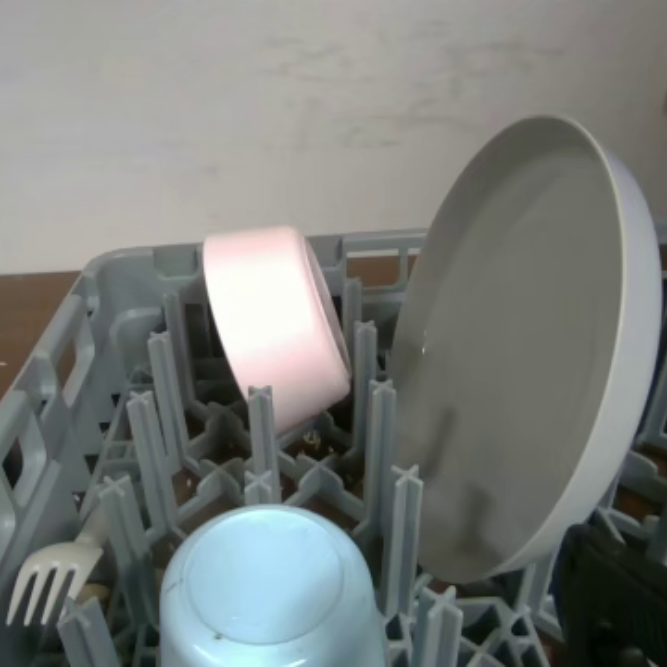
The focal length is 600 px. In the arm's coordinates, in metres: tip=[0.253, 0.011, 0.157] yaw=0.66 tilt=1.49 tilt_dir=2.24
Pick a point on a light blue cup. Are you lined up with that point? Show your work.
Light blue cup: pixel (265, 590)
Where the gripper would land if it went straight down: below the picture
Error right in the picture ≈ -0.003 m
Error up in the picture ≈ 0.040 m
Picture right, in the arm's axes = (cos(yaw), sin(yaw)) = (cos(0.66), sin(0.66)) = (0.790, 0.613)
Picture up, in the arm's axes = (-sin(yaw), cos(yaw)) = (-0.613, 0.790)
Move = error right * picture right + error up * picture up = -0.003 * (0.790, 0.613) + 0.040 * (-0.613, 0.790) = (-0.027, 0.030) m
Target = tip + move = (0.253, 0.011) + (-0.027, 0.030) = (0.226, 0.041) m
Distance to move = sqrt((-0.027)^2 + 0.030^2) = 0.040 m
Lined up (within 0.02 m)? 0.040 >= 0.02, so no
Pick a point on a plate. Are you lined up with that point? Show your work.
Plate: pixel (525, 349)
Where the gripper would land if it went straight down: below the picture
Error right in the picture ≈ 0.107 m
Error up in the picture ≈ 0.150 m
Picture right, in the arm's axes = (cos(yaw), sin(yaw)) = (cos(0.66), sin(0.66)) = (0.790, 0.613)
Picture up, in the arm's axes = (-sin(yaw), cos(yaw)) = (-0.613, 0.790)
Move = error right * picture right + error up * picture up = 0.107 * (0.790, 0.613) + 0.150 * (-0.613, 0.790) = (-0.007, 0.184) m
Target = tip + move = (0.253, 0.011) + (-0.007, 0.184) = (0.246, 0.195) m
Distance to move = sqrt((-0.007)^2 + 0.184^2) = 0.184 m
Lined up (within 0.02 m)? 0.184 >= 0.02, so no
